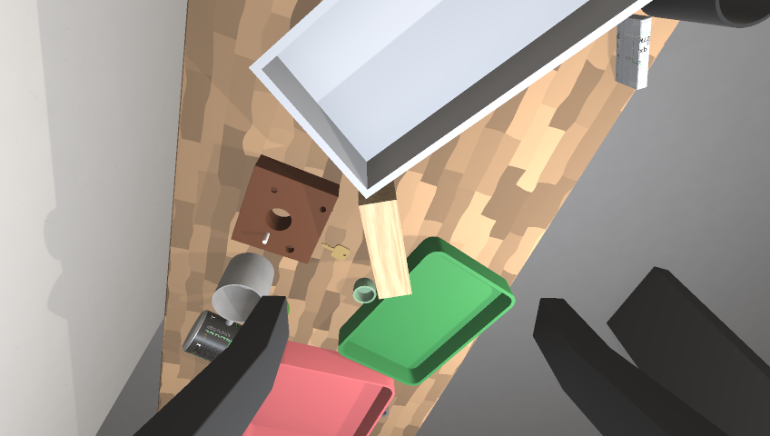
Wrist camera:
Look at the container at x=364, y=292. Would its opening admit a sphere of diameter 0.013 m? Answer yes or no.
yes
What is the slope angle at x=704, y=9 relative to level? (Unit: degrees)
90
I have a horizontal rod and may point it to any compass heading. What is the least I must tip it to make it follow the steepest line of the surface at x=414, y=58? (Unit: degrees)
0
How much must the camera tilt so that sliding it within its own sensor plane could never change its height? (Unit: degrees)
31
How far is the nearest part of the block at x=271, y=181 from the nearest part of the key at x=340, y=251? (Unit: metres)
0.011
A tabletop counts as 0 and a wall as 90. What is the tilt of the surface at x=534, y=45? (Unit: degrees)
89
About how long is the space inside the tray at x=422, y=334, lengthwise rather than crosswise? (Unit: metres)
0.244
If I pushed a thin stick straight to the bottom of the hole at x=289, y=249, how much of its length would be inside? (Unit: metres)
0.011
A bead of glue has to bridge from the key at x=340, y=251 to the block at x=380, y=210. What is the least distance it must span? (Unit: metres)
0.036
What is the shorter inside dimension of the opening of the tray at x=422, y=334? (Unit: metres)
0.163
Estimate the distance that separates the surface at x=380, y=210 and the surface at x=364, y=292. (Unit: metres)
0.214
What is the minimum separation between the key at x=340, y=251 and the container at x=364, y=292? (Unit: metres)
0.044
